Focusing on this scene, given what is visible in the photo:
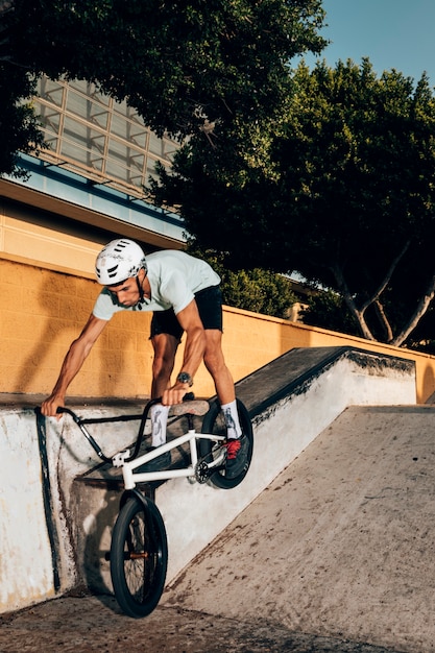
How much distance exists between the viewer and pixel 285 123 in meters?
11.2

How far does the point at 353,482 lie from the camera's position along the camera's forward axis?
485cm

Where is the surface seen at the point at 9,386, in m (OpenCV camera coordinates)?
(-1.89, 0.55, 5.41)

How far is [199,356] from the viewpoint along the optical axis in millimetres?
3771

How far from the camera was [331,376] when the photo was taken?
21.3ft

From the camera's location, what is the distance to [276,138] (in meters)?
18.9

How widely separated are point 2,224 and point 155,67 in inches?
795

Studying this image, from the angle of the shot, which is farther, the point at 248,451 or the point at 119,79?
the point at 119,79

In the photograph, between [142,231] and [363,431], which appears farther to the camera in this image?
[142,231]

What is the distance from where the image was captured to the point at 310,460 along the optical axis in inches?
215

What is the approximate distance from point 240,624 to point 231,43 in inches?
356

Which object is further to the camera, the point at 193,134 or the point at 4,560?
the point at 193,134

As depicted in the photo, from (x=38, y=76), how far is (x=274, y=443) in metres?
7.43

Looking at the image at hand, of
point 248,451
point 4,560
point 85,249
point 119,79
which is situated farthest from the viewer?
point 85,249

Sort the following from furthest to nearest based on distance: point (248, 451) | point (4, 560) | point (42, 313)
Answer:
point (42, 313), point (248, 451), point (4, 560)

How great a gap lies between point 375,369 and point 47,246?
2402 cm

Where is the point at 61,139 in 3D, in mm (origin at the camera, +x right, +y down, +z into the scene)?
(-8341, -9981, 31750)

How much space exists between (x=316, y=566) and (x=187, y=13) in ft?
23.7

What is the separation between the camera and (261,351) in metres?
9.83

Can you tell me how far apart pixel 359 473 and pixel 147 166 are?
35058 mm

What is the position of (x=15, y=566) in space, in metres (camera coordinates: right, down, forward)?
(-1.21, 1.43, 3.55)

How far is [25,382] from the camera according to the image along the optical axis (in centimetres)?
554

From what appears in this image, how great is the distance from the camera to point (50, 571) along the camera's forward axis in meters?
3.78
